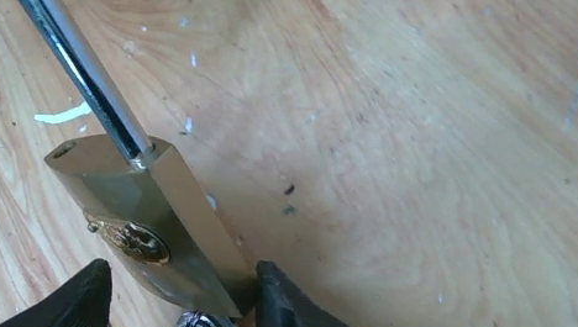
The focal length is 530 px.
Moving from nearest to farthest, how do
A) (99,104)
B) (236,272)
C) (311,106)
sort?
1. (99,104)
2. (236,272)
3. (311,106)

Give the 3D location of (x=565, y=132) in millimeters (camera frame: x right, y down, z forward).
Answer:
(62, -7, 132)

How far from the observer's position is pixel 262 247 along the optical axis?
0.505ft

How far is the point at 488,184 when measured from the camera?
0.135 meters

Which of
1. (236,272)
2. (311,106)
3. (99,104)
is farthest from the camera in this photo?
(311,106)

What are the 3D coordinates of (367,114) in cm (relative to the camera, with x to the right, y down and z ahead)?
(2.0, -1.3, 14.9)

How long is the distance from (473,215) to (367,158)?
0.030 meters

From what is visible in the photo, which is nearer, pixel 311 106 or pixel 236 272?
pixel 236 272

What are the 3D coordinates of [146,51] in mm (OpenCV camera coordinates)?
(-49, -39, 180)

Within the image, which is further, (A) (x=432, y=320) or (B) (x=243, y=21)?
(B) (x=243, y=21)

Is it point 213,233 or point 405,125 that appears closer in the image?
point 213,233

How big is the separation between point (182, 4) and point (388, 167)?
8.8cm

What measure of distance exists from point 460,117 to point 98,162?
0.089 meters

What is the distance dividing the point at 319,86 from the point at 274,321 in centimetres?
7.3

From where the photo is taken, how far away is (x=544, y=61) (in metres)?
0.136

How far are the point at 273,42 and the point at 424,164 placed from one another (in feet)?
0.188

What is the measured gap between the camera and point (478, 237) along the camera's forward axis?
134 mm

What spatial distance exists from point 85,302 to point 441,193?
0.089m

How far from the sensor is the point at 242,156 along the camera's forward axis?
0.161m

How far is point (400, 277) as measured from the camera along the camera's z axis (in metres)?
0.139

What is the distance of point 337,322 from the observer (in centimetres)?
9.7

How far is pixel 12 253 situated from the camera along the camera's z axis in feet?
0.627

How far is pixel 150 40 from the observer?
0.591 feet
